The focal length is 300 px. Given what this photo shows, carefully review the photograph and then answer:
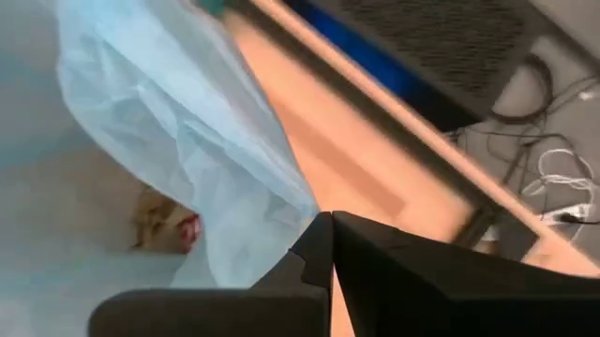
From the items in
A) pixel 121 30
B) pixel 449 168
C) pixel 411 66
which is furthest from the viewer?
pixel 411 66

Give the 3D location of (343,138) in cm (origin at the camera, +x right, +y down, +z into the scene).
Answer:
(5.7, -4.3, 40.3)

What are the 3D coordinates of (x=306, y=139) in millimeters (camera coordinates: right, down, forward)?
(7, -40, 403)

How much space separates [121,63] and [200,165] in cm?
4.3

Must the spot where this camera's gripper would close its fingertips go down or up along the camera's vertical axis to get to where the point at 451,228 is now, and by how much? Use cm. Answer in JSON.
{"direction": "down", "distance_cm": 6.1}

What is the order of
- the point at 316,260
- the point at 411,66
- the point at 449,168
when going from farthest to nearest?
1. the point at 411,66
2. the point at 449,168
3. the point at 316,260

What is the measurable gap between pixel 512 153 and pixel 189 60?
134.4cm

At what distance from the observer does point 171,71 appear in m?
0.10

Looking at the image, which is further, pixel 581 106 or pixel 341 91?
pixel 581 106

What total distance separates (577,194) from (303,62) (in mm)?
1314

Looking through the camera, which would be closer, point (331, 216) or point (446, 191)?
point (331, 216)

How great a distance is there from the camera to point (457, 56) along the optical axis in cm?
60.7

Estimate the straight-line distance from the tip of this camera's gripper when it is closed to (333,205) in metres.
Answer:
0.30

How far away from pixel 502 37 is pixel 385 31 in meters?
0.24

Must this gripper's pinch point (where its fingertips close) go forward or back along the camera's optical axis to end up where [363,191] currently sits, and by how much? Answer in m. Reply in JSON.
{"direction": "forward", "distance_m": 0.294}

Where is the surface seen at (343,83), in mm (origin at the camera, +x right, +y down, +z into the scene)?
(56, -114, 400)

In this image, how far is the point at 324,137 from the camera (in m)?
0.40

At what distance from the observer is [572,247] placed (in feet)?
1.31

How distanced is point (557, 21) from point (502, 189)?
4.161 ft

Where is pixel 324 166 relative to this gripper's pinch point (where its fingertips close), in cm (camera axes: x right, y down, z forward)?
(2.1, -2.4, 29.3)

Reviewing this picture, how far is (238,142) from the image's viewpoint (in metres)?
0.10

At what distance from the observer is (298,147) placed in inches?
15.87

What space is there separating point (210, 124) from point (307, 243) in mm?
51

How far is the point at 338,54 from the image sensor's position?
1.325 feet

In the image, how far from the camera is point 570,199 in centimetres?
114.9

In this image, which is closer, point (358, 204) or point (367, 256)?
point (367, 256)

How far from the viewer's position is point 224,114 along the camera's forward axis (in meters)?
0.10
